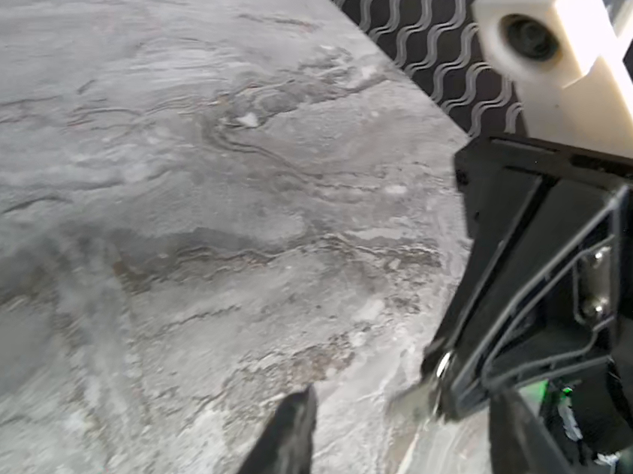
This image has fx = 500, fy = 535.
The point at 37,91 sits 45 cm from the camera.
Measured from the camera, the point at 408,125 is 65 cm away.
Seen from the camera, the point at 71,456 lies at a depth of 34 cm.
